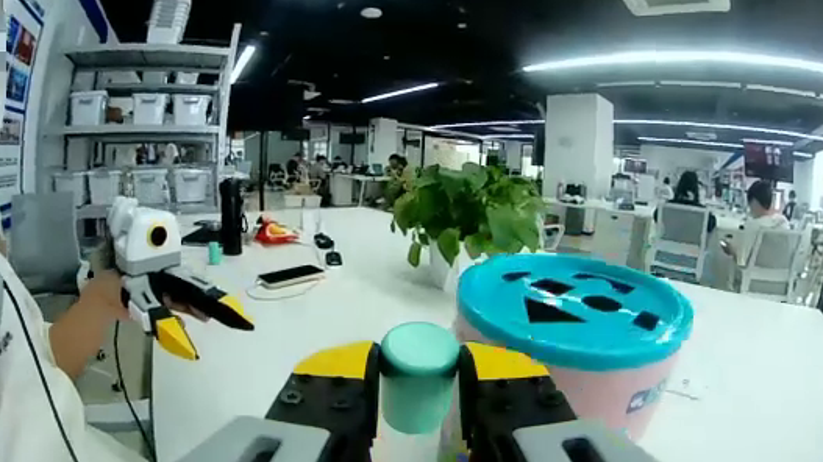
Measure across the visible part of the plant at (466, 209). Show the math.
Actual size ≈ 34.8 cm
Opposite edges: (392, 222), (540, 198)
Size in the image = sqrt((540 - 392)^2 + (222 - 198)^2) = 150 px
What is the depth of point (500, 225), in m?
0.631
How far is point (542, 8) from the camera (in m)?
2.655
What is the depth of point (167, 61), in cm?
189.6
